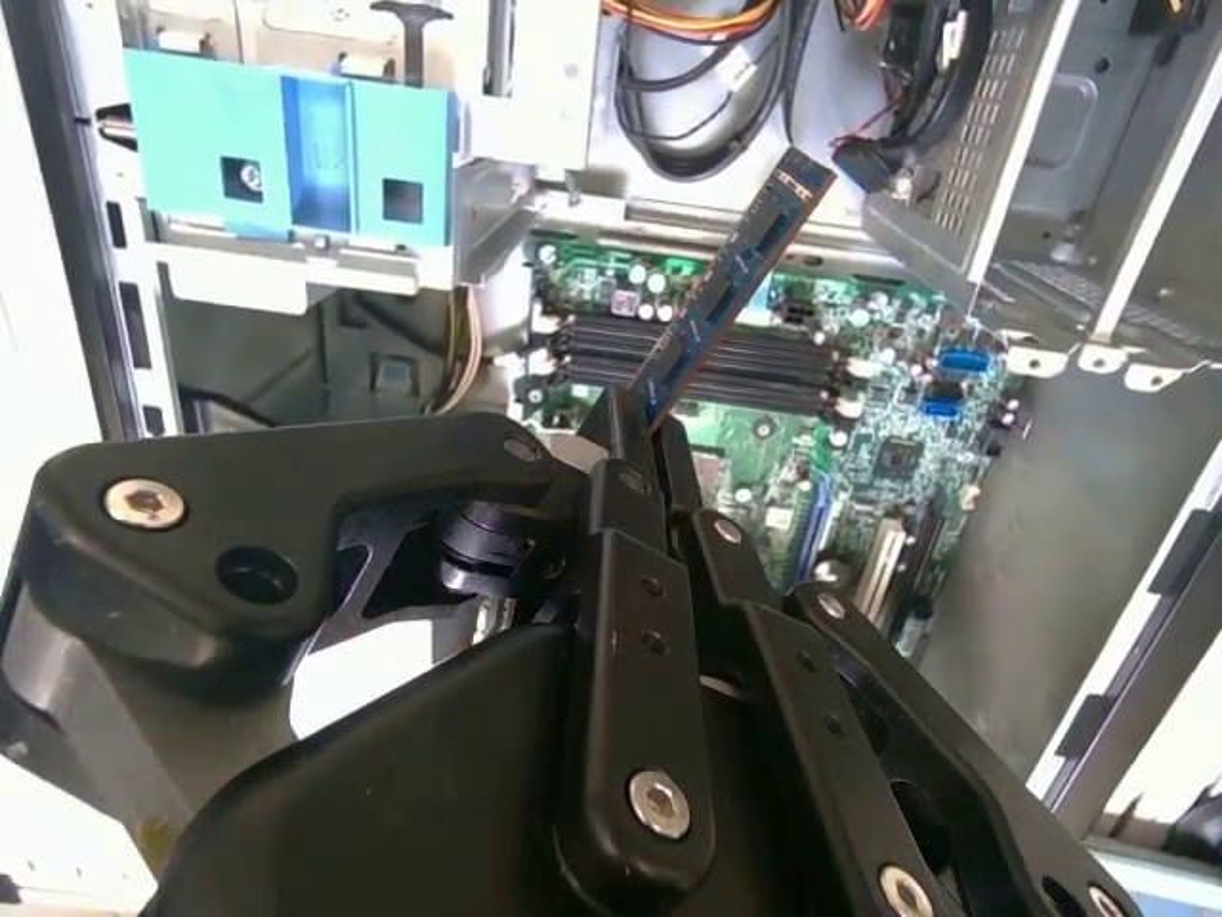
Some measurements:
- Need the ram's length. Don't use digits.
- fifty-six millimetres
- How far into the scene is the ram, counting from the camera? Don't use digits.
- one hundred forty-two millimetres
